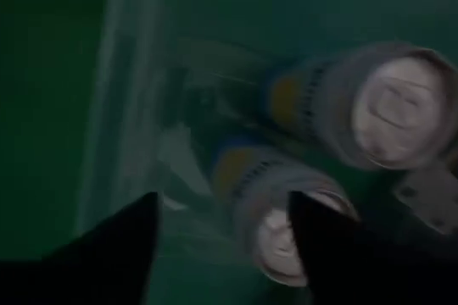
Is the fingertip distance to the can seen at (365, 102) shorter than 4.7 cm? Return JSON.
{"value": false}

